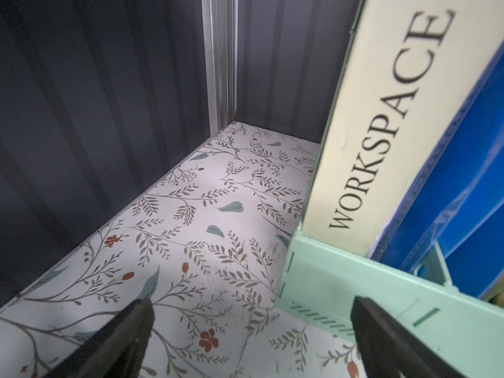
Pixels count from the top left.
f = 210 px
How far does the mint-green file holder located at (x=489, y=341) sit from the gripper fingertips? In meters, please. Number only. 0.115
